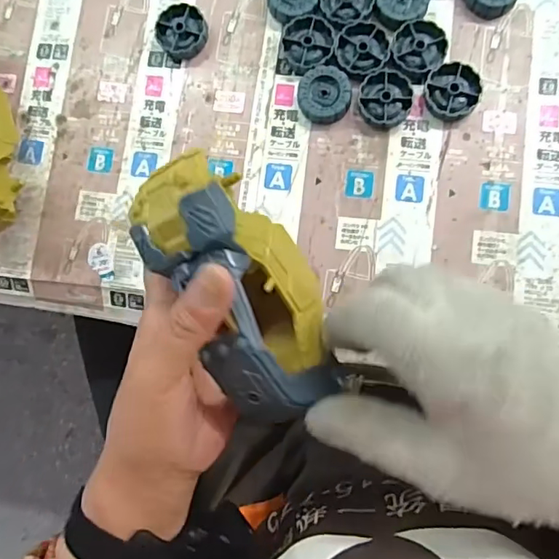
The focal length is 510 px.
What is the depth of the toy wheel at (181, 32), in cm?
39.3
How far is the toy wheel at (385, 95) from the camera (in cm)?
37.1
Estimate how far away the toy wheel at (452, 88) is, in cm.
36.9
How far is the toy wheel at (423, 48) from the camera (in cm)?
37.5
